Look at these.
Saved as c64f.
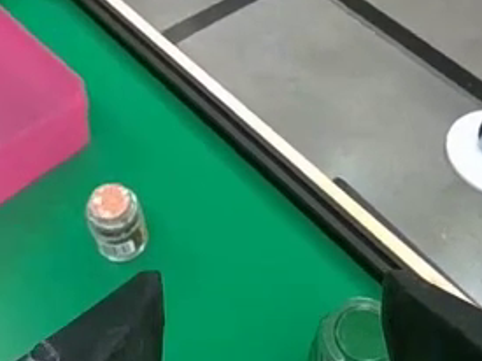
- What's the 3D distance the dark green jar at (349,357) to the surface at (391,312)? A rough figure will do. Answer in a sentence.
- It comes to 0.22 meters.
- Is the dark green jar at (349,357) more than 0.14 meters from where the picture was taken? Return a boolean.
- True
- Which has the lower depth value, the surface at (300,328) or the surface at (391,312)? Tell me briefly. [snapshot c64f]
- Going with the surface at (391,312).
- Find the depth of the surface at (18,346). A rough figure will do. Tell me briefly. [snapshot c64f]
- 0.41 meters from the camera.
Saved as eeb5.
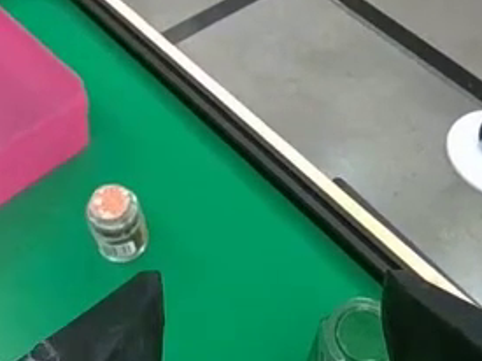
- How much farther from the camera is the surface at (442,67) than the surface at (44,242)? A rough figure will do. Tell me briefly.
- Roughly 1.35 meters.
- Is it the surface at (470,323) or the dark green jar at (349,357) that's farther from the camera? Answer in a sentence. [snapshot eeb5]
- The dark green jar at (349,357) is the more distant one.
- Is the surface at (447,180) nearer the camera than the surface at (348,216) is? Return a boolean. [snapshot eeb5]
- False
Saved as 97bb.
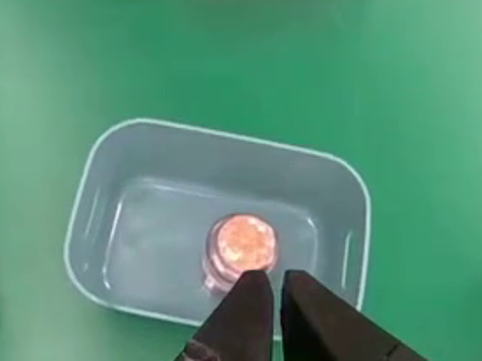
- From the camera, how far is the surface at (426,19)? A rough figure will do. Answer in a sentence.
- Its depth is about 0.45 meters.
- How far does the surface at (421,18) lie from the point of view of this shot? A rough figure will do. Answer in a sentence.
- I'd say 0.45 meters.
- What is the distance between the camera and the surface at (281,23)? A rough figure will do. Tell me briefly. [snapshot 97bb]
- Looks like 0.43 meters.
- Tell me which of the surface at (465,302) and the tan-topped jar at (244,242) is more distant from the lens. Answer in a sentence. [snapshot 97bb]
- I'd go with the surface at (465,302).
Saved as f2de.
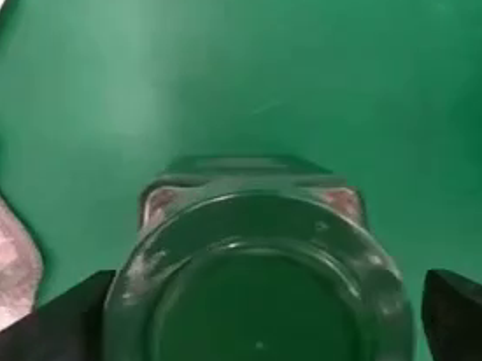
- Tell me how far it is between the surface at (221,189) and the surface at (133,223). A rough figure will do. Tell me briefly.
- Approximately 0.11 meters.
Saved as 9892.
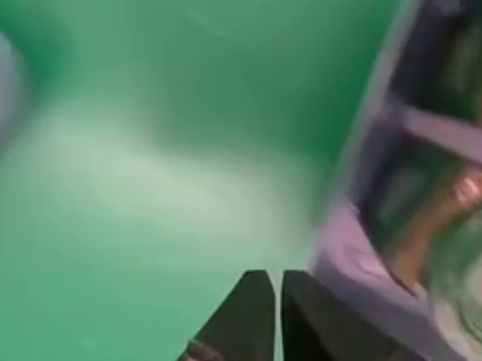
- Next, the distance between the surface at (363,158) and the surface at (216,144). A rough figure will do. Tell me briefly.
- 0.08 meters or so.
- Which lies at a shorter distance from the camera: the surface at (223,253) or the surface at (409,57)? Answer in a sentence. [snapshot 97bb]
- It looks like the surface at (223,253) is nearer.
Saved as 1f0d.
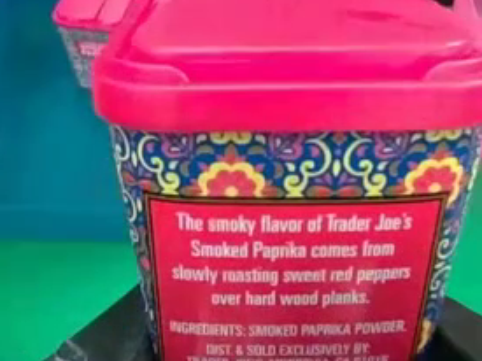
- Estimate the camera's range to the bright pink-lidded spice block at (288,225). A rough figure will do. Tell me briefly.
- About 0.07 meters from the camera.
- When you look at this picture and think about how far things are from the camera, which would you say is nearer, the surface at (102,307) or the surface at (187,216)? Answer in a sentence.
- That would be the surface at (187,216).
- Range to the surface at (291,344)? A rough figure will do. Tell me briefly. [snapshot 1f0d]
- 0.07 meters, roughly.
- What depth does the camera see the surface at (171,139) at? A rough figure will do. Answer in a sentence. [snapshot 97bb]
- The surface at (171,139) sits about 0.33 meters away.
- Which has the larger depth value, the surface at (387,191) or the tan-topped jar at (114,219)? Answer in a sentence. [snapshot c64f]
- The surface at (387,191) sits farther back.
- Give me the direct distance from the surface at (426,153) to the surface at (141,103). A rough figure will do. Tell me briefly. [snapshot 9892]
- 0.12 meters
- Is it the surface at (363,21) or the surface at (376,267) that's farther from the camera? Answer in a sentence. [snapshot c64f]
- The surface at (363,21) is further away.
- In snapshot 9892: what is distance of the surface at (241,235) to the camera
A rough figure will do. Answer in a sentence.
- Its depth is about 0.26 meters.
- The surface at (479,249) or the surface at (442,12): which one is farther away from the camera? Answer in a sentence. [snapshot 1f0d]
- The surface at (479,249) is the more distant one.
